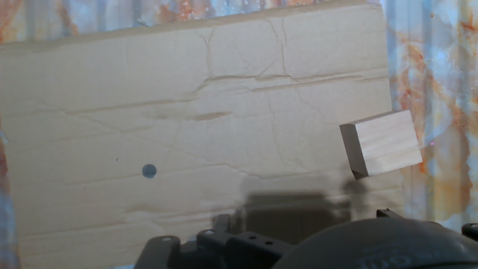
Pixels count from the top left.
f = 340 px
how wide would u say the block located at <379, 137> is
roughly 0.08 m
